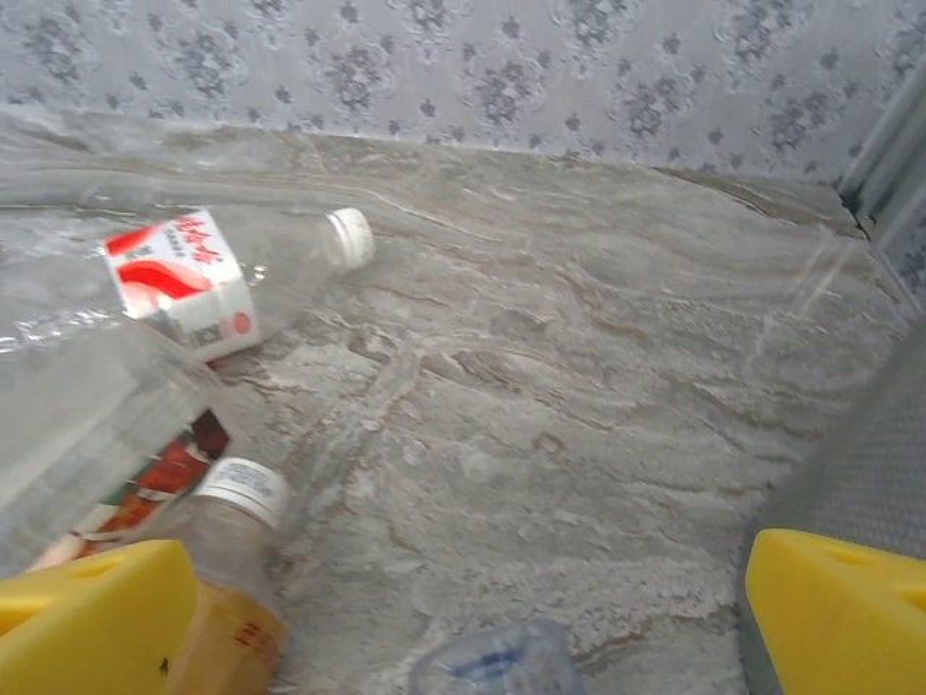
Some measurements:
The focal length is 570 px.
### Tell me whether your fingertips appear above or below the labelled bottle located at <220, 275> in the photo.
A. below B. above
A. below

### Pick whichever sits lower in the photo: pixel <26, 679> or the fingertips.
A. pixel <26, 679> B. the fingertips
A. pixel <26, 679>

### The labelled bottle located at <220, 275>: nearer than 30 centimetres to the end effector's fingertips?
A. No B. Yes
B. Yes

